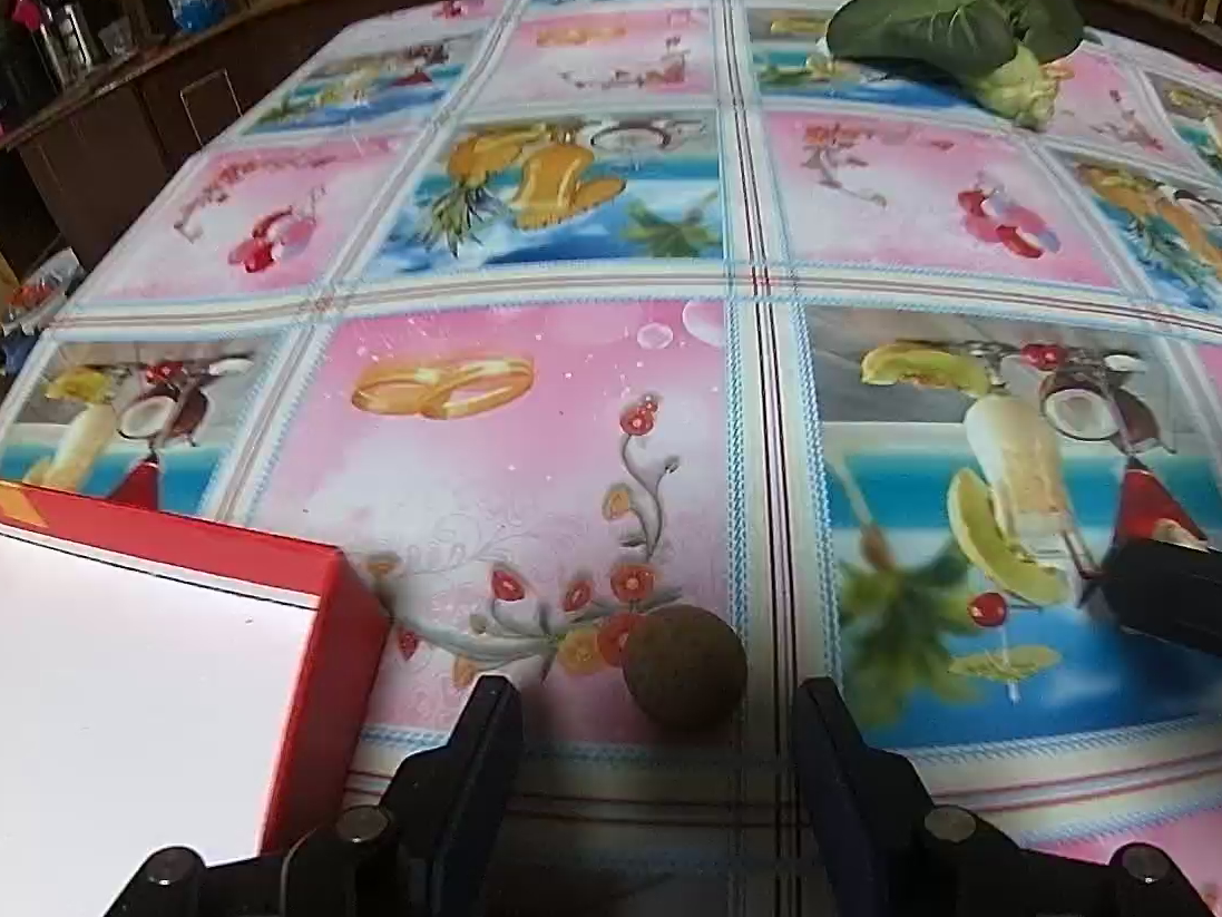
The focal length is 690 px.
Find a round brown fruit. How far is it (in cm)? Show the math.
Pixel: (684, 664)
Opposite edges: (683, 604), (683, 737)
Size in the image = 737 - 604 = 133 px
True size ≈ 2.4 cm
Depth = focal length * true size / size in the image = 690 * 2.4 / 133 = 12.5 cm
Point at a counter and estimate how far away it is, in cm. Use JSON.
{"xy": [944, 230], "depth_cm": 21.3}
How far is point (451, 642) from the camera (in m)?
0.138
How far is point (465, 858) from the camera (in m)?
0.080
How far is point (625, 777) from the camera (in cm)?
12.1
